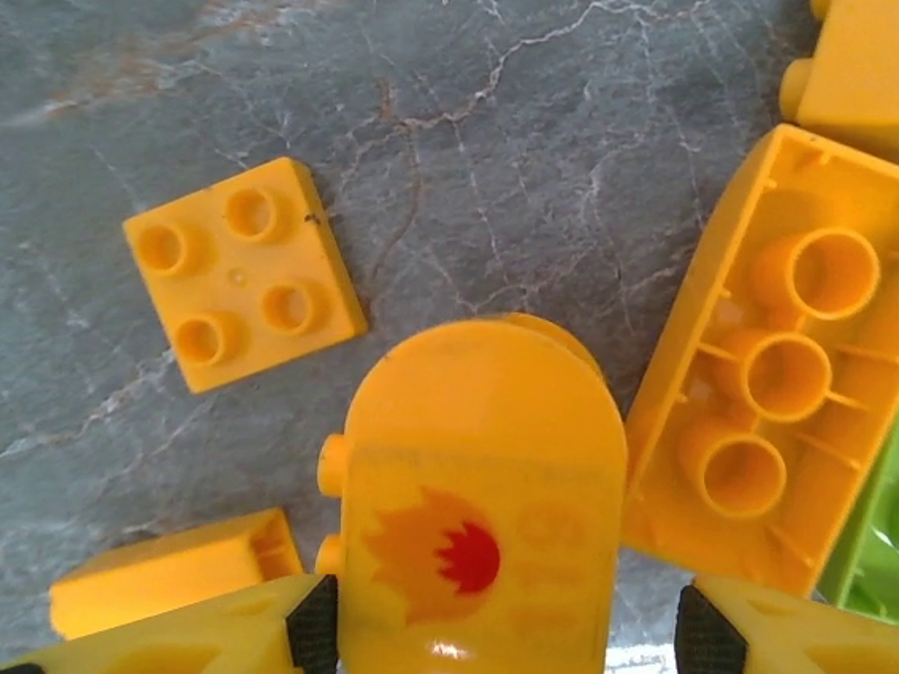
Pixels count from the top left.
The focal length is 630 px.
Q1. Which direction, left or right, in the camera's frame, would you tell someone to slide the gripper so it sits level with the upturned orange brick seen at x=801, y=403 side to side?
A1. right

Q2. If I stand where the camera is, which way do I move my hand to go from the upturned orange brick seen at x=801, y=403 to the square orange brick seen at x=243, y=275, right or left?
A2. left

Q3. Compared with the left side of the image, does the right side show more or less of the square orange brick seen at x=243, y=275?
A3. less

